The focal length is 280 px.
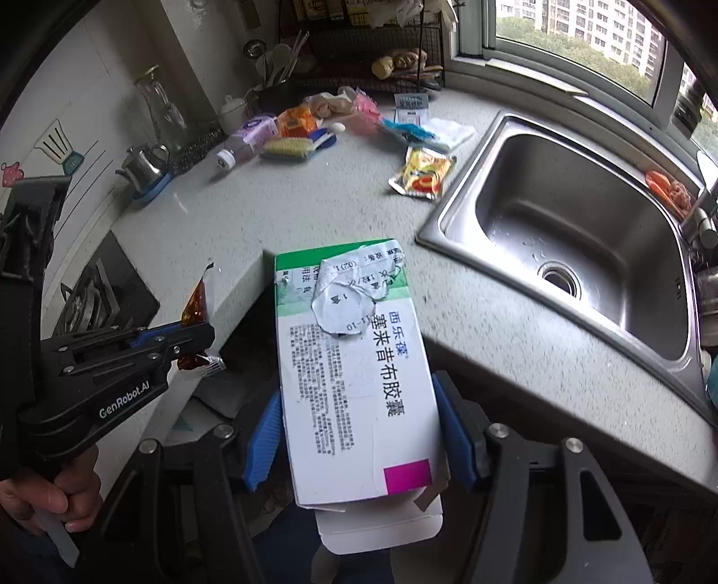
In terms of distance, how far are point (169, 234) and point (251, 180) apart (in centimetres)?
16.3

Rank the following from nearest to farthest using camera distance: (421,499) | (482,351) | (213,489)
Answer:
(213,489), (421,499), (482,351)

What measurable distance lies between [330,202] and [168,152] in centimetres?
42.3

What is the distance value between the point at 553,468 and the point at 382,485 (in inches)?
2.34

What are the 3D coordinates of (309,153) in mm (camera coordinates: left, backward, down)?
(80, -375, -239)

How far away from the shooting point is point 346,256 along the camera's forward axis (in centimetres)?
11.9

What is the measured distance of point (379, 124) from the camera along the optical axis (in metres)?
0.352

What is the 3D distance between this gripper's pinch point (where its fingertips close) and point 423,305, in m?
0.128

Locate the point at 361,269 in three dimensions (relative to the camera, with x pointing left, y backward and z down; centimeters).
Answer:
(0.0, -11.7, -1.6)

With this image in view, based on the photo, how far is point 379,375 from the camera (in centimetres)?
10.1

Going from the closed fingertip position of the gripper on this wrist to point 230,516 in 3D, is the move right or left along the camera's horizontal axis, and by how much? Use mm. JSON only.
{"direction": "left", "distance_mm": 30}

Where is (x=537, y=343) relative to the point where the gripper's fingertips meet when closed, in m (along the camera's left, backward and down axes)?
(-0.155, -0.075, -0.004)

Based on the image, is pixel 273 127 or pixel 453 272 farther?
pixel 273 127

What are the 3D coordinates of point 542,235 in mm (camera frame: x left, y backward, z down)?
(-370, -455, -146)

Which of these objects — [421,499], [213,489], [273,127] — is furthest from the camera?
[273,127]

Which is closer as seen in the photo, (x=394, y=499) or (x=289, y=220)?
(x=394, y=499)

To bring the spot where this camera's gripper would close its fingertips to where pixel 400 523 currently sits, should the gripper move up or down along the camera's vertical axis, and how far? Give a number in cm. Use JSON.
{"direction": "down", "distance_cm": 6.0}

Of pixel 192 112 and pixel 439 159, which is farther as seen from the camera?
pixel 192 112

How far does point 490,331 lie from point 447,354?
0.143ft

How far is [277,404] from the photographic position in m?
0.095

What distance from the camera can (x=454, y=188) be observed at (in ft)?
0.958

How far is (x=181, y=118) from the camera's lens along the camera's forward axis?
1.364ft

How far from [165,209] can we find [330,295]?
497mm

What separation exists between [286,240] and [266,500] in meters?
0.937

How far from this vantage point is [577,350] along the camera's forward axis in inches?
7.59

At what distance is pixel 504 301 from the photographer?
227 mm

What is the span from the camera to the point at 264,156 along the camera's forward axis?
1.317 feet
